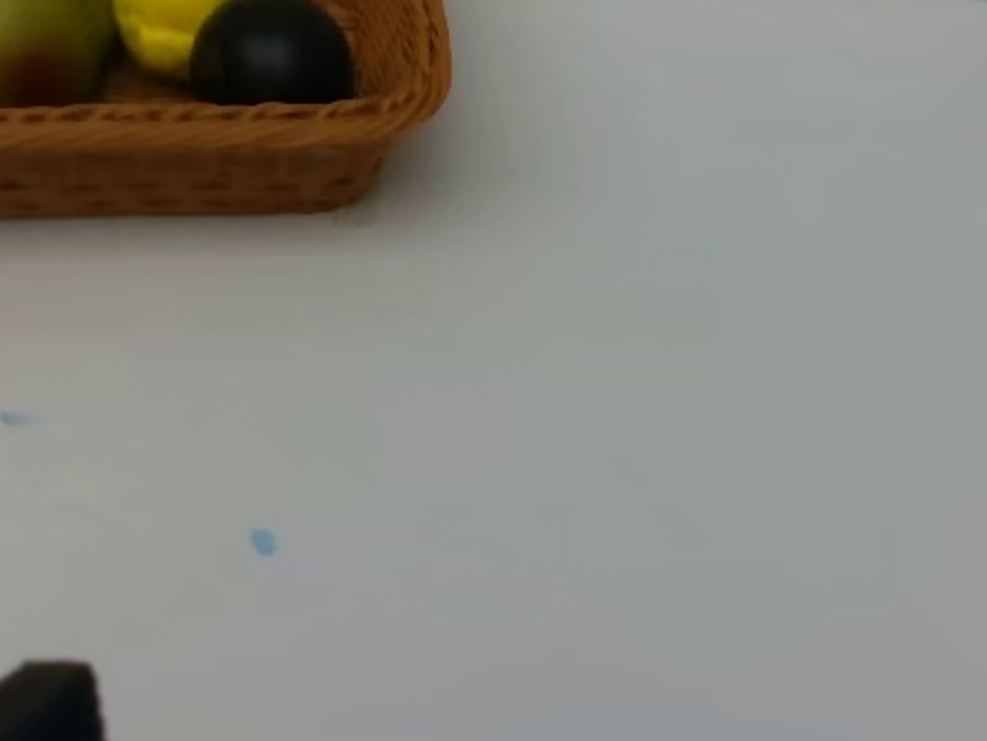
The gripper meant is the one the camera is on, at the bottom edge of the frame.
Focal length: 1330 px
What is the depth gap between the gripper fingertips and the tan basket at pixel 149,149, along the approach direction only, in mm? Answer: 375 mm.
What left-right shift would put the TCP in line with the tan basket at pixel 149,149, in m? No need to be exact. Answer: Left 0.15 m.
